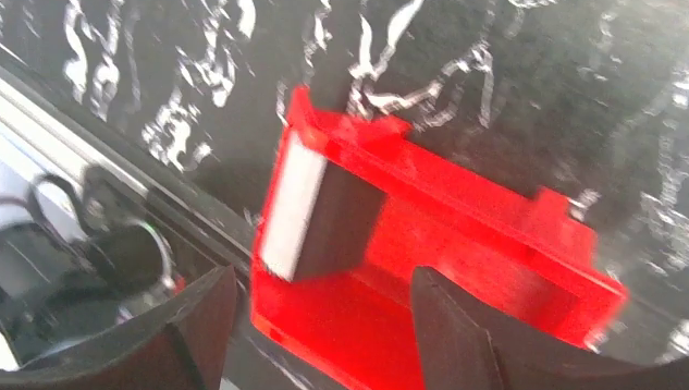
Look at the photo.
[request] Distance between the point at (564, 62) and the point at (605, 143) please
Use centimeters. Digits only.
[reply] 4.4
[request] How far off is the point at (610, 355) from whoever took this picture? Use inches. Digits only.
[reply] 10.3
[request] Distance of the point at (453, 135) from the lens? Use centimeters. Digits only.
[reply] 26.7
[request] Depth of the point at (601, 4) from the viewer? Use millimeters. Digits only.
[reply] 222
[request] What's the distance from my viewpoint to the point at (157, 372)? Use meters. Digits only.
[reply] 0.078
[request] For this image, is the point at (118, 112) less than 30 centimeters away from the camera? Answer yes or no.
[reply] No
